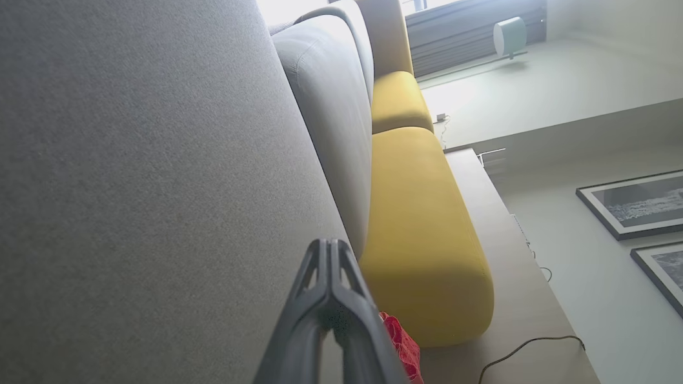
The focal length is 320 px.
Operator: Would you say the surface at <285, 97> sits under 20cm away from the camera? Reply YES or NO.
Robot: NO
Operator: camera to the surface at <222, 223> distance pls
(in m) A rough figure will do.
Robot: About 0.22m from the camera.
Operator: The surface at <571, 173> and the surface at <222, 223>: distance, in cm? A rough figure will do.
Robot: They're about 225cm apart.
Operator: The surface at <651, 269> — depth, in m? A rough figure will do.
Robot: Roughly 1.23m.
